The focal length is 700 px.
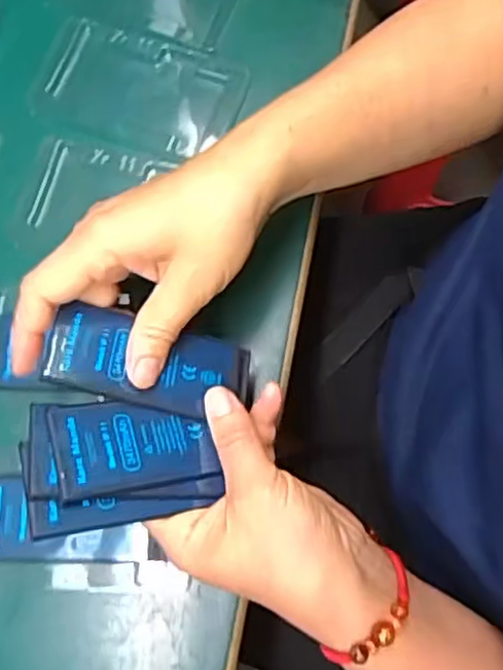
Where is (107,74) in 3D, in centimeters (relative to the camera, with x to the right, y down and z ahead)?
(-9.4, -17.0, 44.1)

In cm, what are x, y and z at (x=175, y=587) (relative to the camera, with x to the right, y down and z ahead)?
(-4.0, 13.1, 36.9)

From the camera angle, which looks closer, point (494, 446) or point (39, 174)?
point (494, 446)

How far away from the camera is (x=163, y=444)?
1.079 feet

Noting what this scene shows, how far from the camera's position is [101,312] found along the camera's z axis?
0.339 m

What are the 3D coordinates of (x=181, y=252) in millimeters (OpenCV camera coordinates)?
(-33, -39, 316)

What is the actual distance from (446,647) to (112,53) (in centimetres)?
39.0

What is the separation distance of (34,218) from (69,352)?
0.435 feet

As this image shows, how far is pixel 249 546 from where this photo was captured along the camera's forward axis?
306 millimetres

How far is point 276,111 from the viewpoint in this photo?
1.082ft

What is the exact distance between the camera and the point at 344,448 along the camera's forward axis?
58.7 cm

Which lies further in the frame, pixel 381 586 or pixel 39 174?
pixel 39 174

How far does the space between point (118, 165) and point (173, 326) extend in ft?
0.481

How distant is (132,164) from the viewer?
0.422 m

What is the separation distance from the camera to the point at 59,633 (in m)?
0.366

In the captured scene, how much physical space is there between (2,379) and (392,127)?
0.837 feet

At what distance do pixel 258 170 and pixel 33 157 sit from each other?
0.181 metres

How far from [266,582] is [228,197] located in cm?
17.0

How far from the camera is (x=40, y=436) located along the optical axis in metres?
0.311

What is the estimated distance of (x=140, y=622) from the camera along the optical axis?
368mm
